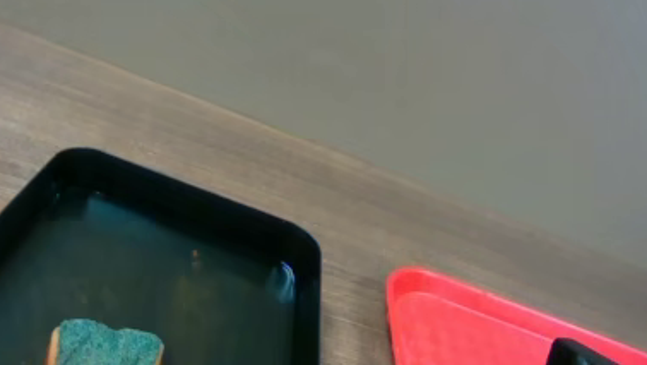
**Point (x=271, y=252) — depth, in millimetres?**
It's about 396 millimetres away.

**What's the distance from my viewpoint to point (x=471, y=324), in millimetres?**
It's about 454 millimetres away.

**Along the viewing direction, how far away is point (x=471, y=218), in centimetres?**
It's about 63.2 centimetres away.

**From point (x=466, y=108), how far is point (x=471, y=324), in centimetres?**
25.1 centimetres

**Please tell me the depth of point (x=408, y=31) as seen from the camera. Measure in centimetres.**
57.1 centimetres, roughly.

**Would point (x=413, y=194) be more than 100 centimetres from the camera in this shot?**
no

